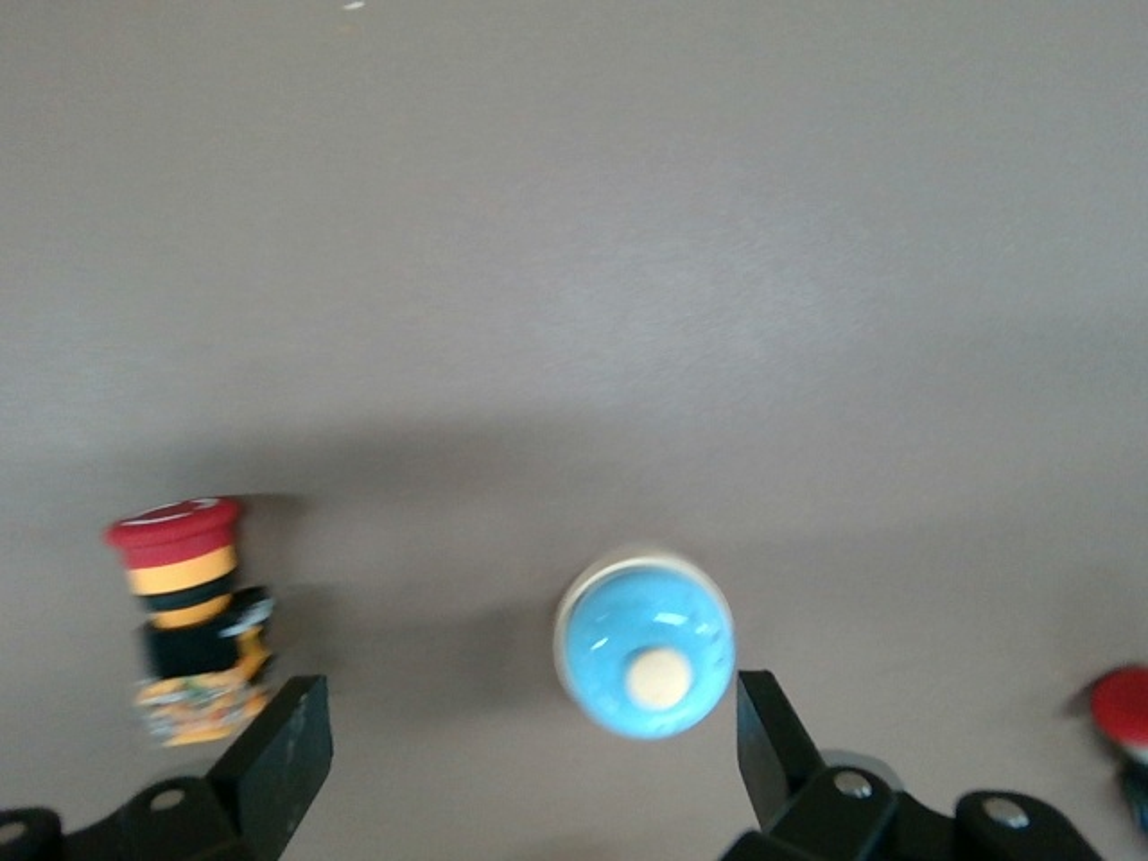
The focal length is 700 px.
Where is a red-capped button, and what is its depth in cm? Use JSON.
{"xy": [1109, 713], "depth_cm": 25.9}
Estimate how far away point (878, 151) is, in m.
0.25
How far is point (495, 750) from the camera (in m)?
0.26
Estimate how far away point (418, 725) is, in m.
0.26
